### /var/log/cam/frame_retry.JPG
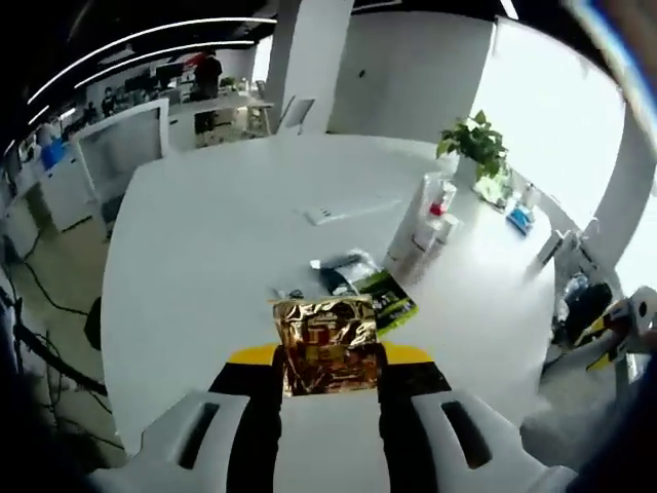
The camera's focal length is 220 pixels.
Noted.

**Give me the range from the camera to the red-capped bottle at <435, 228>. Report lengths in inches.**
11.7

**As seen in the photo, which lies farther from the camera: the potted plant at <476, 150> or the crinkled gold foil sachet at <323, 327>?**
potted plant

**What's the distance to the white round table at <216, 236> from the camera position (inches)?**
14.4

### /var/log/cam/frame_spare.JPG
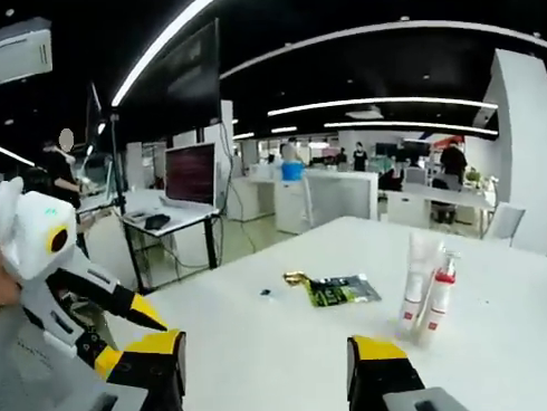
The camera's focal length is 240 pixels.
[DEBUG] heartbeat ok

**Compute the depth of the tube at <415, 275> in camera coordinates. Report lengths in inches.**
12.7

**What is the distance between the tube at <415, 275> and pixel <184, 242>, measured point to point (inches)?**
80.6

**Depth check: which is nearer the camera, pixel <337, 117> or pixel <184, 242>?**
pixel <184, 242>

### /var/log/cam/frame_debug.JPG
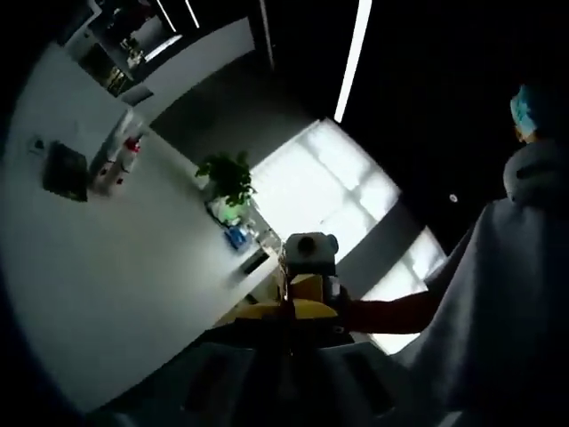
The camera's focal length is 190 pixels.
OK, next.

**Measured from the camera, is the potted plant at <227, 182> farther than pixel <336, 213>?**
no

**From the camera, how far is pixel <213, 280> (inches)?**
19.8

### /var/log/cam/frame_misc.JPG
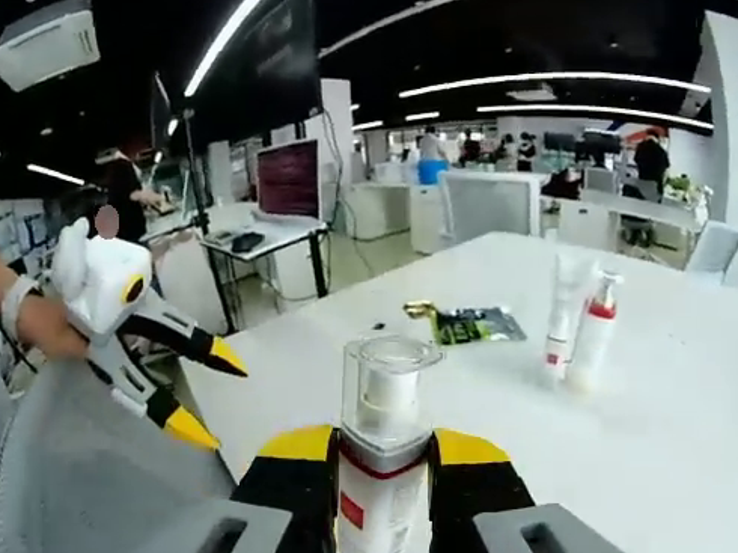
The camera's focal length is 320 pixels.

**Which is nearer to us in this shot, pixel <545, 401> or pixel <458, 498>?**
pixel <458, 498>

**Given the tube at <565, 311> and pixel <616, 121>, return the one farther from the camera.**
pixel <616, 121>

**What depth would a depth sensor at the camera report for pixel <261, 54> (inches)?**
27.2

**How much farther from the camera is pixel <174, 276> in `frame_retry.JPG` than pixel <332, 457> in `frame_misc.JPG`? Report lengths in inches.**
7.7

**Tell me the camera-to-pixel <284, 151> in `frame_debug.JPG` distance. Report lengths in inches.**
108.6

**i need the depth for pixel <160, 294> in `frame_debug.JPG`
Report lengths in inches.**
10.9

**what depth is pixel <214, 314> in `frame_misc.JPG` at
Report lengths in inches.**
71.0

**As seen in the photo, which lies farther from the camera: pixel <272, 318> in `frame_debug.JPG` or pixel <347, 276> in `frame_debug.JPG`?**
pixel <347, 276> in `frame_debug.JPG`

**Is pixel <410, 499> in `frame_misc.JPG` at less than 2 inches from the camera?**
no

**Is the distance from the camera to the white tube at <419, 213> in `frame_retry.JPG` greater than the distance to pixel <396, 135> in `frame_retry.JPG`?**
no

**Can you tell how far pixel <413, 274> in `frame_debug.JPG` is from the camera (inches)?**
93.7

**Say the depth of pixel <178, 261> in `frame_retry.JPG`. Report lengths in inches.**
12.1

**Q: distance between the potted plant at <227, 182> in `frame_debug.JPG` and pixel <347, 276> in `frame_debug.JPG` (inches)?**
80.4

